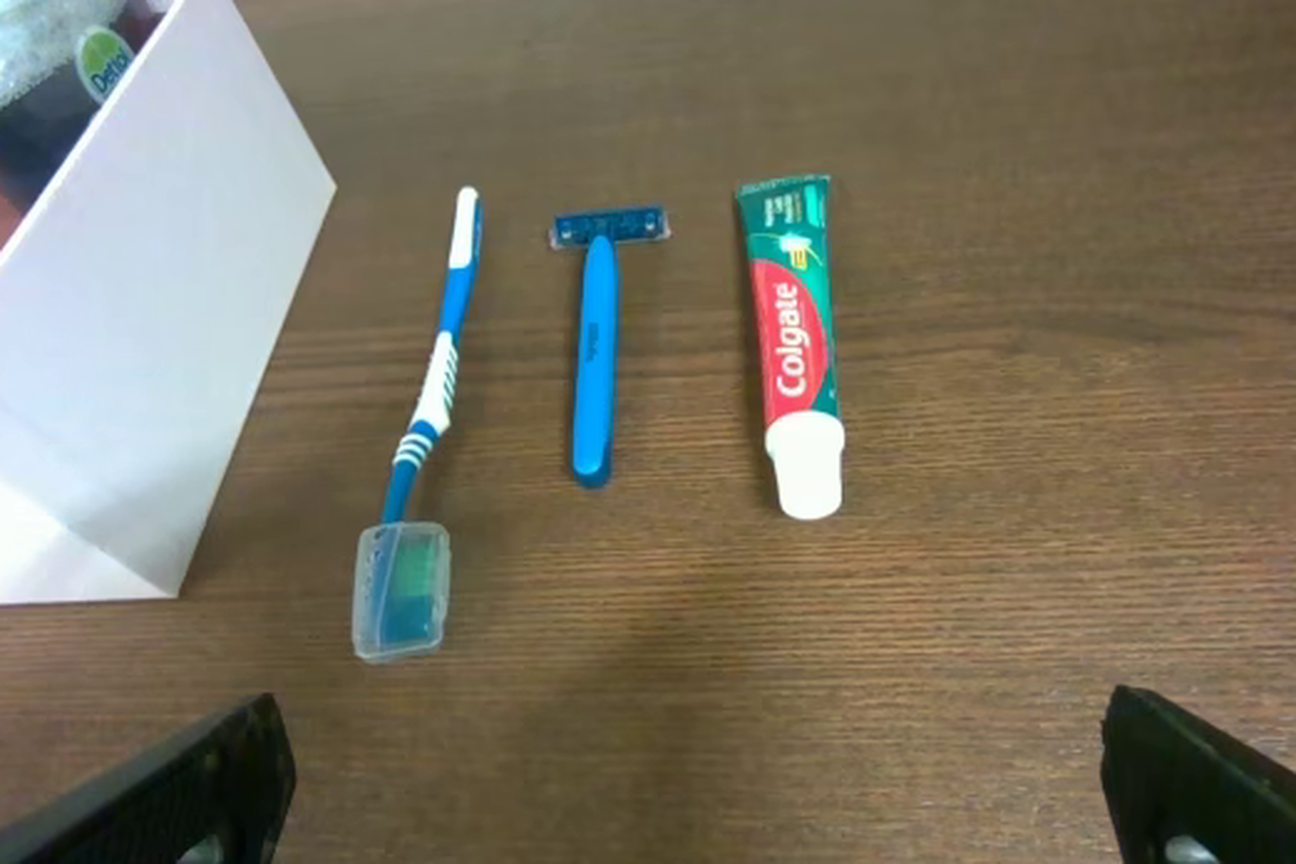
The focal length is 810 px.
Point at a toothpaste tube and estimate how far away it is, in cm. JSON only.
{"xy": [778, 207], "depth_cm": 28.3}
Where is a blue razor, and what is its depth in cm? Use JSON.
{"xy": [592, 232], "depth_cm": 30.0}
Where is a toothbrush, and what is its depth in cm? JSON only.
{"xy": [430, 413], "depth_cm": 25.0}
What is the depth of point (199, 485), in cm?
25.5
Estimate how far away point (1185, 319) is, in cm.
24.8
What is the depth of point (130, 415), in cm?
23.2
